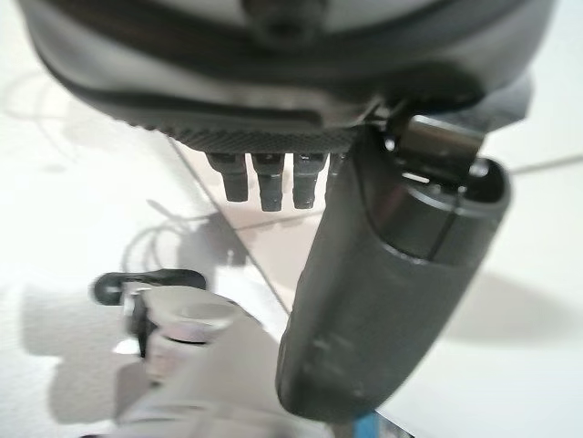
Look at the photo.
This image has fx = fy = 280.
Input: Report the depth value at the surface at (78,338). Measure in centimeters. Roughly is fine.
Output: ~51 cm
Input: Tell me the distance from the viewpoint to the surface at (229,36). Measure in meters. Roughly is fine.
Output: ~0.04 m
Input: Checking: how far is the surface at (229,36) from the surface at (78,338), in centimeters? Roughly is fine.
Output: ~65 cm
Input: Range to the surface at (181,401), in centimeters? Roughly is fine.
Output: ~16 cm
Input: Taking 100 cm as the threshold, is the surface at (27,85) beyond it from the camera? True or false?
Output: False
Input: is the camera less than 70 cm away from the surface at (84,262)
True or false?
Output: True
